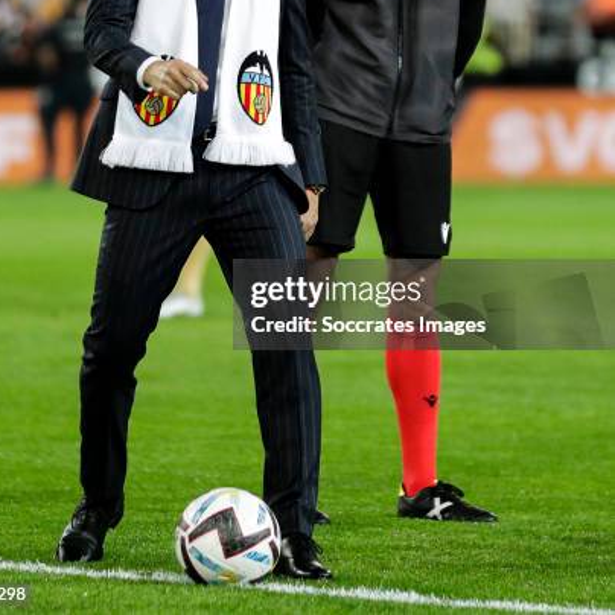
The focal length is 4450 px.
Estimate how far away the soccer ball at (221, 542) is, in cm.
1214.1
